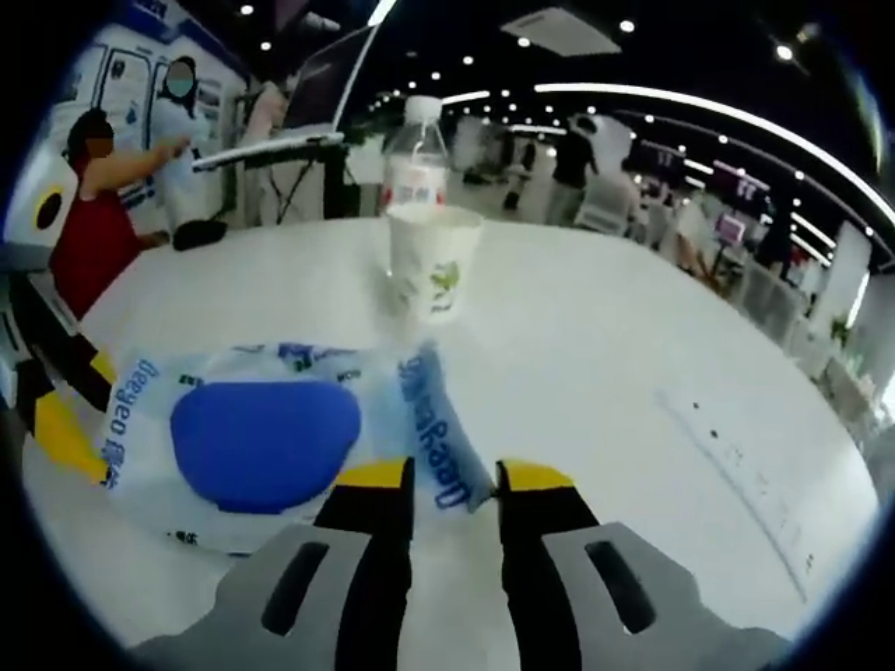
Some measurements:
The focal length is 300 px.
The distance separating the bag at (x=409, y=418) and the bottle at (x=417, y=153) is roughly 20.8 centimetres.
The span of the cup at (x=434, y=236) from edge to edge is 5.7 centimetres.
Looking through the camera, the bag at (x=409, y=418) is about 13.4 centimetres away.
